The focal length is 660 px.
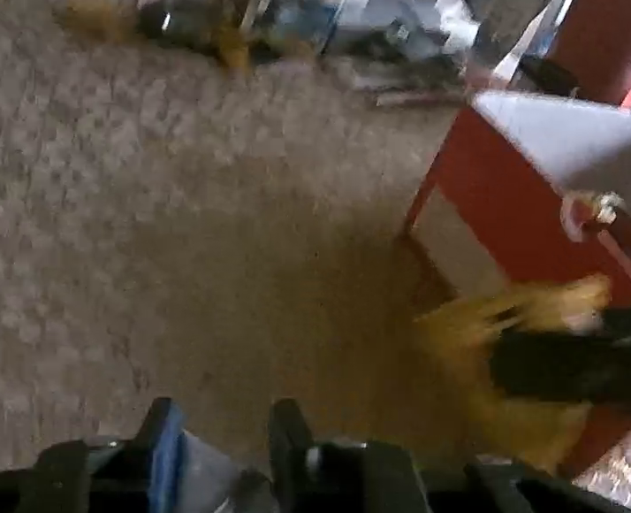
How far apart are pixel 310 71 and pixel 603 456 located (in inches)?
16.16

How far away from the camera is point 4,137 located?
37.9 centimetres

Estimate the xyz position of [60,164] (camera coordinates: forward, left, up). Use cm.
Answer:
(37.8, 15.4, 5.7)

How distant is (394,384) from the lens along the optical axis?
34.2 cm

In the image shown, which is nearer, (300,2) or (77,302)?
(77,302)

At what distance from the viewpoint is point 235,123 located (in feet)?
1.550

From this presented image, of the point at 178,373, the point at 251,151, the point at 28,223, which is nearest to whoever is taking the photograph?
the point at 178,373

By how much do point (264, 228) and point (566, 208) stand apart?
17.7 centimetres

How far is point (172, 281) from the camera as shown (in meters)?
0.342

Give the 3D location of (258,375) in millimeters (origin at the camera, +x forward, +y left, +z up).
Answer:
(316, 27, -57)

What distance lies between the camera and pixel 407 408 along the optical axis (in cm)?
33.1

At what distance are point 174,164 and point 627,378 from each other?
338 millimetres

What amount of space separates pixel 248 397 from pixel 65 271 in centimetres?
11.4

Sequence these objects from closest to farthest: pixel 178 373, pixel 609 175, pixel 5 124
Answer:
pixel 178 373
pixel 5 124
pixel 609 175

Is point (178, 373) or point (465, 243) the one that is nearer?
point (178, 373)

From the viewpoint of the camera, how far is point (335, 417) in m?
0.313

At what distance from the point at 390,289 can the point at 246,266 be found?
0.089 metres

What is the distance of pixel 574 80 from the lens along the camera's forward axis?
1.878ft

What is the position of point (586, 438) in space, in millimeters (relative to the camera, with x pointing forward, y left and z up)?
(317, -144, -94)

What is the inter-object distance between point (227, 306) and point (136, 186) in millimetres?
103

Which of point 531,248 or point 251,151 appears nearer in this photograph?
point 531,248

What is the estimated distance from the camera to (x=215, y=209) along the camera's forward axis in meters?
0.395

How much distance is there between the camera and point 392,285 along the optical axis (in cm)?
39.9
